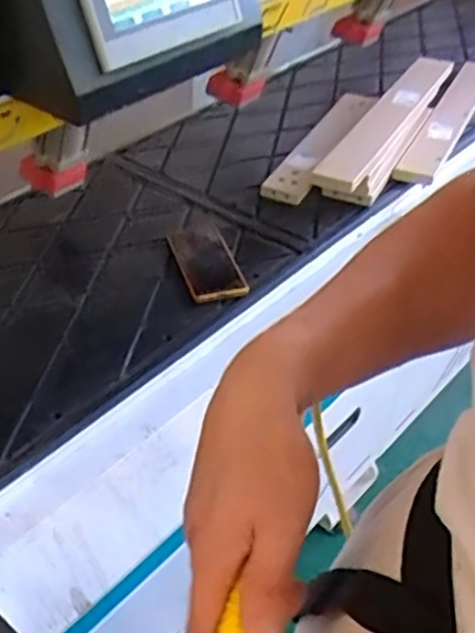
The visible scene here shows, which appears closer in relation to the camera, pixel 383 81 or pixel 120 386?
pixel 120 386

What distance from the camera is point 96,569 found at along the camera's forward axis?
74.1 cm

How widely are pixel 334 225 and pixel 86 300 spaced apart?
0.404 m

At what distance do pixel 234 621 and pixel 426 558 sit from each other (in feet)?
0.325

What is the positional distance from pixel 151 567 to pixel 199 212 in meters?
0.559

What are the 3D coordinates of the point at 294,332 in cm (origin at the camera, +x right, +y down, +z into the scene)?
(3.1, 1.0, 39.5)

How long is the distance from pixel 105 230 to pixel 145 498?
0.462 meters

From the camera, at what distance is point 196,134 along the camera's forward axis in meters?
1.333

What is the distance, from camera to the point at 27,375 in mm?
804

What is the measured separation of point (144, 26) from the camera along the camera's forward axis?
0.698 meters

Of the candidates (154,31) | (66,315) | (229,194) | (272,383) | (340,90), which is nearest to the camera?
(272,383)

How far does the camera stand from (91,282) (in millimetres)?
959

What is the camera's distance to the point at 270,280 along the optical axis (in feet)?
3.203

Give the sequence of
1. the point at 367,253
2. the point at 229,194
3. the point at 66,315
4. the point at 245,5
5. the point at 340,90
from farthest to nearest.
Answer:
the point at 340,90
the point at 229,194
the point at 66,315
the point at 245,5
the point at 367,253

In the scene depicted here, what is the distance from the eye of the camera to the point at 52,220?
1082 millimetres

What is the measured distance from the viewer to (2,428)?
736mm

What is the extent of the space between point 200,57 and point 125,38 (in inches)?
4.26

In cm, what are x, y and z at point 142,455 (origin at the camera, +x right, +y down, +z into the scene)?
(-10.9, 16.0, 76.9)

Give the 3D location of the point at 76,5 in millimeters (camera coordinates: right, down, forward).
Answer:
(-153, -289, 658)

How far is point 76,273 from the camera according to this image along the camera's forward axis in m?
0.975

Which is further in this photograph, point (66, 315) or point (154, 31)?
point (66, 315)

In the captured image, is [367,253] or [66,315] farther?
[66,315]

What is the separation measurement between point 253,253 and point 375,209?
24.4cm
